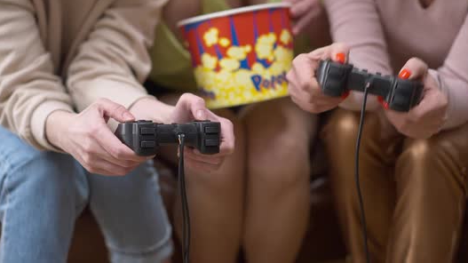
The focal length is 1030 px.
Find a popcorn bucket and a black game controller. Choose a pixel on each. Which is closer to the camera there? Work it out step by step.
Popcorn bucket: pixel (241, 53), depth: about 163.1 cm
Black game controller: pixel (376, 86), depth: about 143.3 cm
Comparison: 143.3 < 163.1
Closer to the camera: black game controller
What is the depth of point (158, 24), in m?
1.812
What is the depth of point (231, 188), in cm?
172.5
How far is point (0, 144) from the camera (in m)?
1.597
